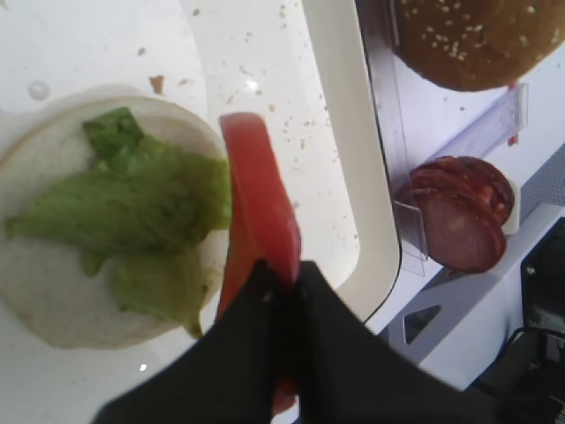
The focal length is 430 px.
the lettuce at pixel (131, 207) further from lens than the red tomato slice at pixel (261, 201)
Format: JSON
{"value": true}
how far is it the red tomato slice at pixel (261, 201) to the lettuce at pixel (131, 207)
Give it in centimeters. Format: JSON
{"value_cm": 5.5}
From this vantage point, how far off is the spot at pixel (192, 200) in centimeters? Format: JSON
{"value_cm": 16.0}
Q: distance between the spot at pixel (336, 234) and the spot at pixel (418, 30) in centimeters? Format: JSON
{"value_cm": 11.9}
